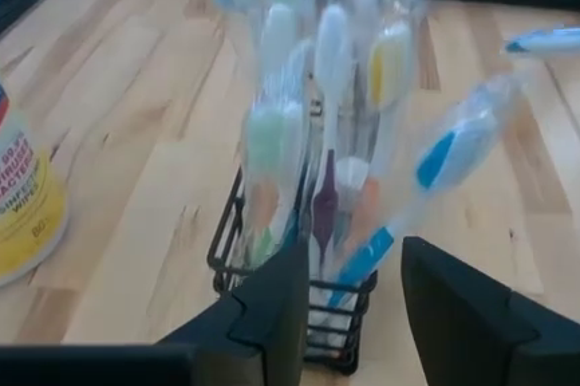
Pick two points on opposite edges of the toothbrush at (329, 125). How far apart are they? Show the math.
True size ≈ 10.6 cm
Edges: (320, 265), (337, 6)
Apparent size = √((337 − 320)² + (265 − 6)²) = 260 px
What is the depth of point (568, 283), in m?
0.306
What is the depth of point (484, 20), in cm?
56.1
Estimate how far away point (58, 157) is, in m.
0.362
